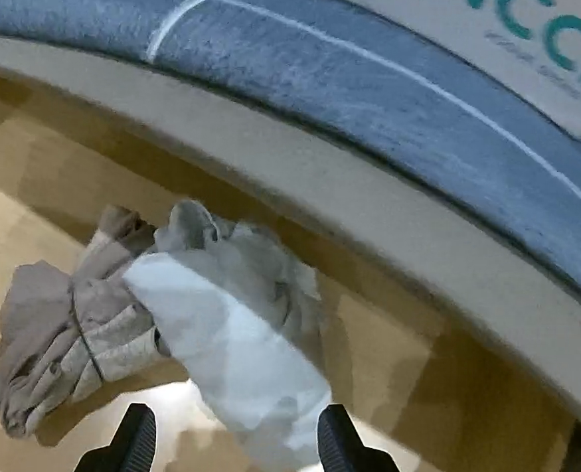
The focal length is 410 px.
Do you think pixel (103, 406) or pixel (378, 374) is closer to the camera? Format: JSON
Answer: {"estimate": "pixel (103, 406)"}
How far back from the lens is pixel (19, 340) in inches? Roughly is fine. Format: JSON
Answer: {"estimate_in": 5}
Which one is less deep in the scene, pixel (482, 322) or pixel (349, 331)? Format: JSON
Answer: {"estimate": "pixel (482, 322)"}
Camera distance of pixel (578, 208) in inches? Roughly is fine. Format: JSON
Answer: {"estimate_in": 3}
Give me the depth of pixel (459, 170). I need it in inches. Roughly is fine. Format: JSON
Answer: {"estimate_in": 3}
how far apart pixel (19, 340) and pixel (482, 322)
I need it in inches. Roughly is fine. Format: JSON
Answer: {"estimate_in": 7}
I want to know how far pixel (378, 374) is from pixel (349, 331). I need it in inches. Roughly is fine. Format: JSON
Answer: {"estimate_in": 1}
